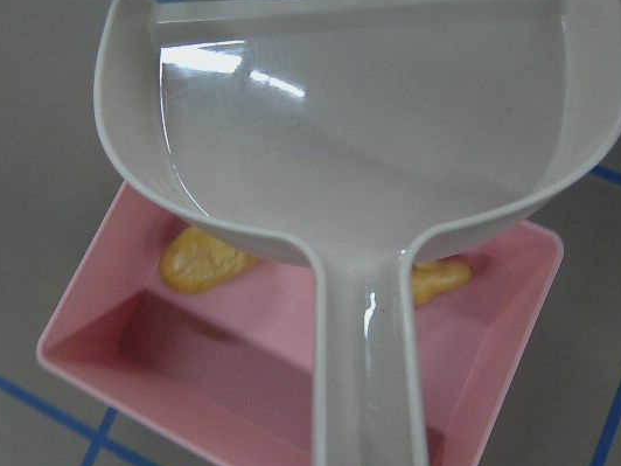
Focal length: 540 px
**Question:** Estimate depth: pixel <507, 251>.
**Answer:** 44 cm

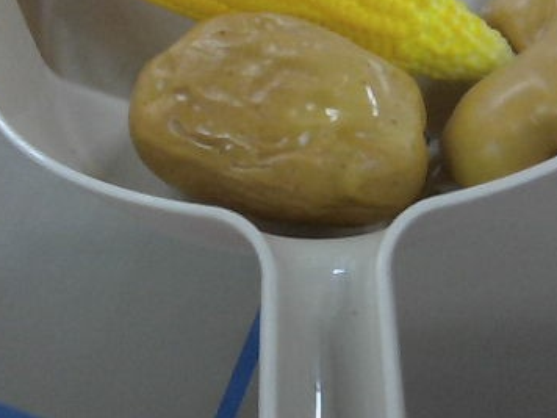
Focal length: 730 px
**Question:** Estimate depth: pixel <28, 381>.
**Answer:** 39 cm

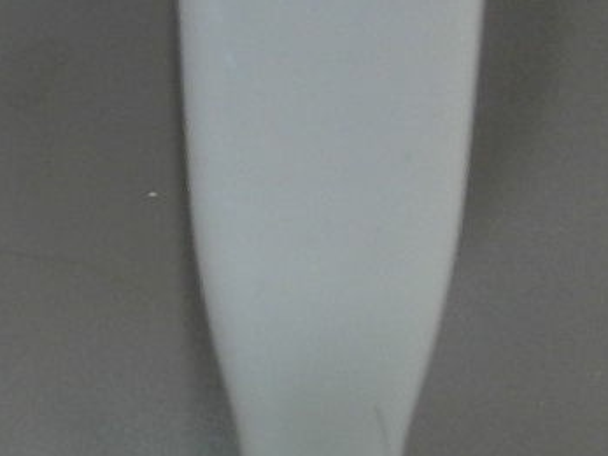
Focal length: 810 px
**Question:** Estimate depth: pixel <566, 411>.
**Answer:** 24 cm

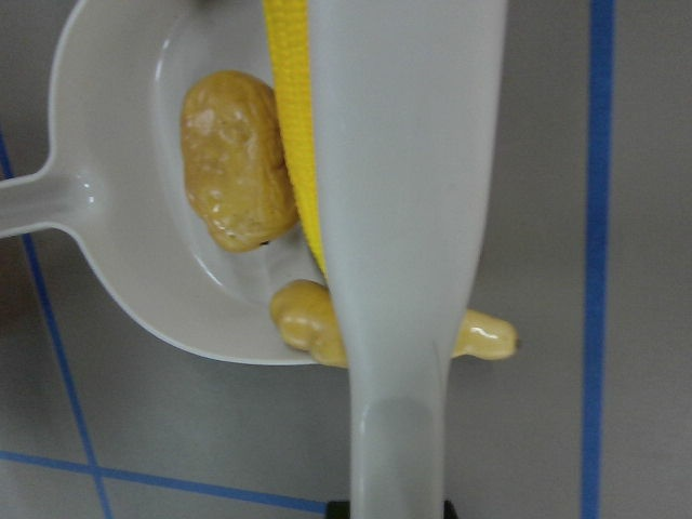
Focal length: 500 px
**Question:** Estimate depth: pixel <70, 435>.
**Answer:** 43 cm

